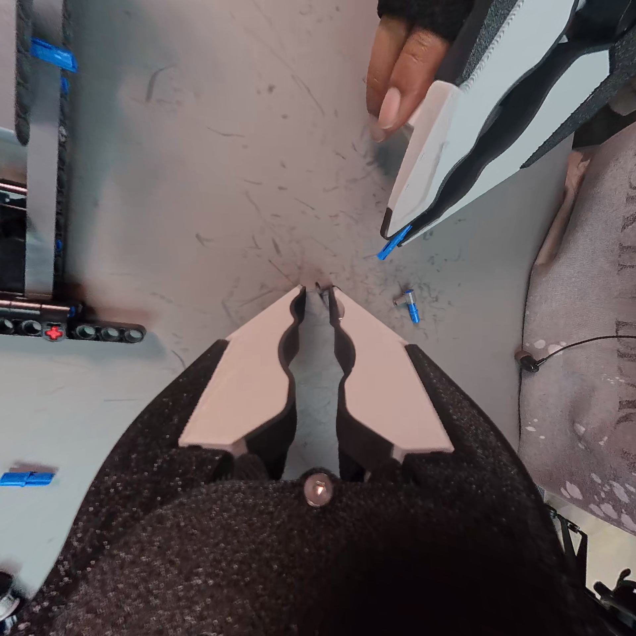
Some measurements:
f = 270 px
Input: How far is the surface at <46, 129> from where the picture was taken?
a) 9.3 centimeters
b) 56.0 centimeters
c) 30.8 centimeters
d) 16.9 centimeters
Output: a) 9.3 centimeters
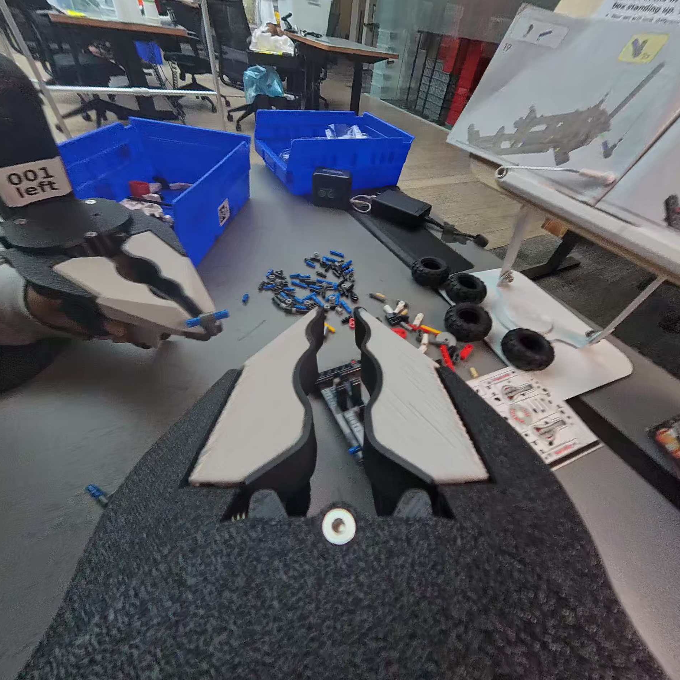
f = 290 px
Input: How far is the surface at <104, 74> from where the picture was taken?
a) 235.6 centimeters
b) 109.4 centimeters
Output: a) 235.6 centimeters
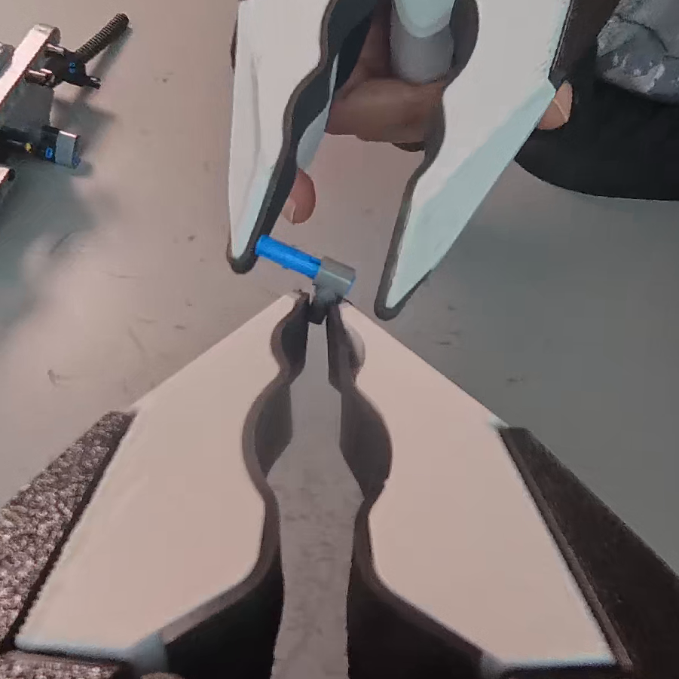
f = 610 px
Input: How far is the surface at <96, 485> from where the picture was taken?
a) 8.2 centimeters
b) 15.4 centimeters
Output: a) 8.2 centimeters
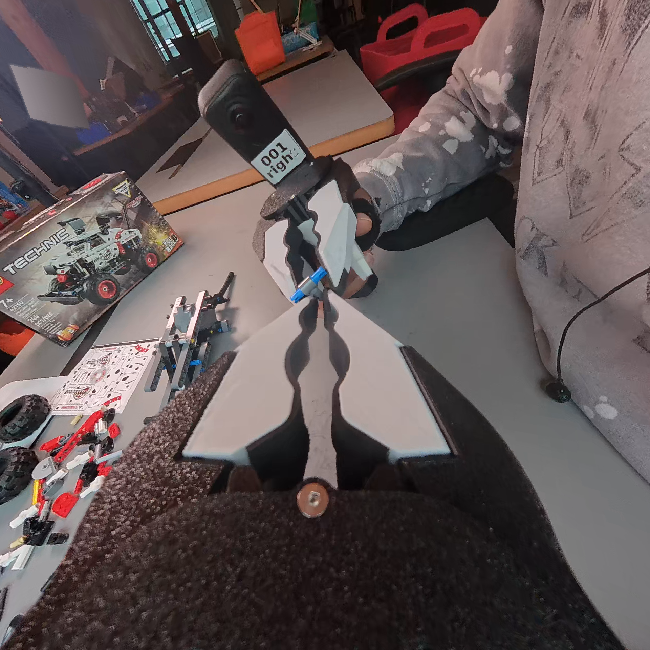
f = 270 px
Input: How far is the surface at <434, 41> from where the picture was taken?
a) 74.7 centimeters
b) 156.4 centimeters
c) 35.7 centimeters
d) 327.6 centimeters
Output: a) 74.7 centimeters
